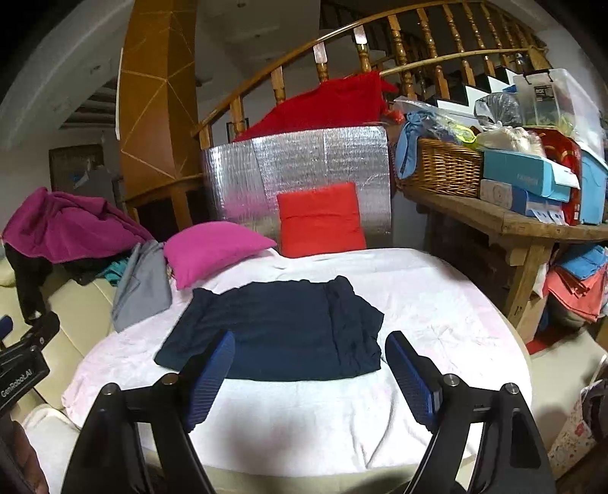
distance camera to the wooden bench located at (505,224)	41.2 centimetres.
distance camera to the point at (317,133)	103.3 centimetres.
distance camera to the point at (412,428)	28.7 centimetres.
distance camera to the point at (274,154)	108.8 centimetres.
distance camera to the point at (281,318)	51.5 centimetres.
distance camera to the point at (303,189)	117.2 centimetres.
